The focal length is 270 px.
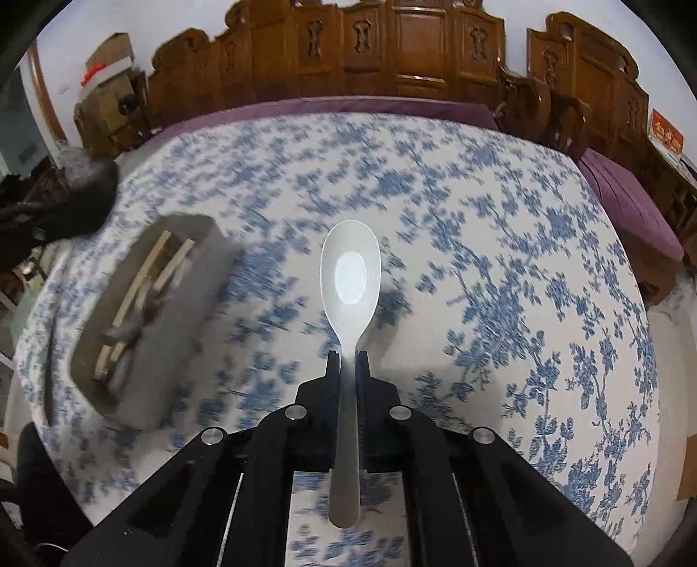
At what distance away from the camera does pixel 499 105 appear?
2.227ft

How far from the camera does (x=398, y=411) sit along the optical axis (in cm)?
8.0

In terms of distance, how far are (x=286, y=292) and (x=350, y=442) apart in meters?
0.157

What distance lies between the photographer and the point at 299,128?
46.2 centimetres

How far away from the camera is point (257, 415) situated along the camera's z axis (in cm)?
17.7

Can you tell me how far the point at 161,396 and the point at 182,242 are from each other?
0.184 m

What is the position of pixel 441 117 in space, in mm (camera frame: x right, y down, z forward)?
(321, -599, 723)

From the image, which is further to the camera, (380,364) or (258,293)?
(258,293)

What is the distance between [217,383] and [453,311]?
8.01 inches

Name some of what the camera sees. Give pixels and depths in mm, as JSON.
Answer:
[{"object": "white spoon", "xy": [350, 275], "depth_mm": 140}]

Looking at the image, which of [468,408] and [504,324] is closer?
[468,408]

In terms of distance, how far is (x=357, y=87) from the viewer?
905mm

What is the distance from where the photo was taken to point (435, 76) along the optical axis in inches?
30.52

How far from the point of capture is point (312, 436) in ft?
0.237

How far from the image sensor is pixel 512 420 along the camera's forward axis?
0.506 feet

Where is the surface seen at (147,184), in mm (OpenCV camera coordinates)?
(-445, -244, 438)

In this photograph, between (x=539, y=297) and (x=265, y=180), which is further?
(x=265, y=180)

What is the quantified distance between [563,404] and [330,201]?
31.7cm
